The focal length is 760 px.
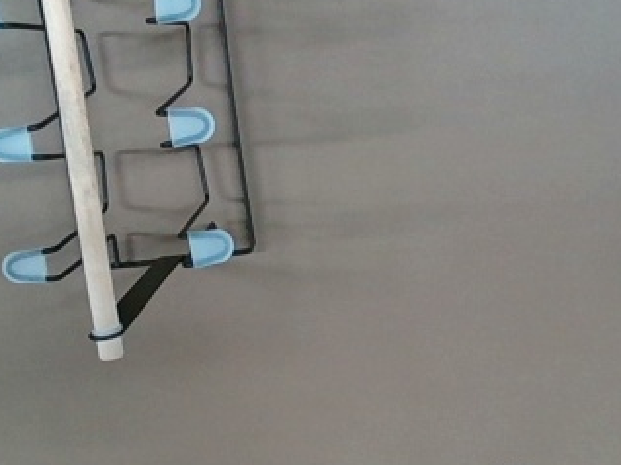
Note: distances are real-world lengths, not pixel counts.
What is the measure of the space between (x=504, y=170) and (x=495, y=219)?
0.125 feet

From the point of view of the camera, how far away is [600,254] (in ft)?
1.91

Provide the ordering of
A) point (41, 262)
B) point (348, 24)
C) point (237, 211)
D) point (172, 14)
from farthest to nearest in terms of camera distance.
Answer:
point (237, 211) → point (348, 24) → point (41, 262) → point (172, 14)

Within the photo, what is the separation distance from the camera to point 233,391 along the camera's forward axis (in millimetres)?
616

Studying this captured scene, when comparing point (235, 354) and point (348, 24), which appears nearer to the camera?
point (348, 24)

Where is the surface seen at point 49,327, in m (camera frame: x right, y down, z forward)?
(-0.207, 0.075, 0.607)

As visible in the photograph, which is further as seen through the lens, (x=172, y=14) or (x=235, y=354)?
(x=235, y=354)

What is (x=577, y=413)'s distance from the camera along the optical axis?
0.61 metres

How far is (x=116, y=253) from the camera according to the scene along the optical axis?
1.940 feet

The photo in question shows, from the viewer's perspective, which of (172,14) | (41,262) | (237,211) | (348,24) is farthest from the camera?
(237,211)

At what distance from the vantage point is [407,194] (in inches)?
22.61

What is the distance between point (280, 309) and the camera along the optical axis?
59.8 centimetres

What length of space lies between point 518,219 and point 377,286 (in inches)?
4.69

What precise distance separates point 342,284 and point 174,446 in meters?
0.20

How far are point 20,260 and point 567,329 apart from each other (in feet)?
1.33

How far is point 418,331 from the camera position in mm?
599

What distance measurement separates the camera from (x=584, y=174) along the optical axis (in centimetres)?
56.7

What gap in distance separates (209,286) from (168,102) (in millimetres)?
145

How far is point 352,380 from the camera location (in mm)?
611

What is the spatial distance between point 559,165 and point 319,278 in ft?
0.66

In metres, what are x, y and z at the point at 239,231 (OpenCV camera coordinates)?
(-0.055, -0.001, 0.585)

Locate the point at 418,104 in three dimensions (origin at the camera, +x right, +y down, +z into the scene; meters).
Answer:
(0.081, -0.095, 0.558)

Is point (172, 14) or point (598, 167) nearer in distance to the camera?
point (172, 14)
